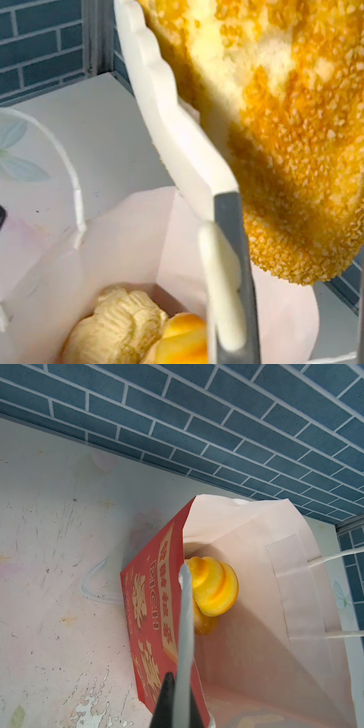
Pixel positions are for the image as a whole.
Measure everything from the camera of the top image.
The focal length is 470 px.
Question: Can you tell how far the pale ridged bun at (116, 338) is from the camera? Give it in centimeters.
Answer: ~37.2 centimeters

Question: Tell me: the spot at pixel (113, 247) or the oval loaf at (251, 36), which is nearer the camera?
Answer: The oval loaf at (251, 36)

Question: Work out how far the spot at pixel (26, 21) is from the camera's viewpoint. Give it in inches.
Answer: ~30.9 inches

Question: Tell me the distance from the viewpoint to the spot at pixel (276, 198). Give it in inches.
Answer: ~5.8 inches

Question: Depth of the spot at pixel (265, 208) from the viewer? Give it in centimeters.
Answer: ~15.0 centimeters

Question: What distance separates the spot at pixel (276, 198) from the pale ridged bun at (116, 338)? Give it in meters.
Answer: ~0.262 meters

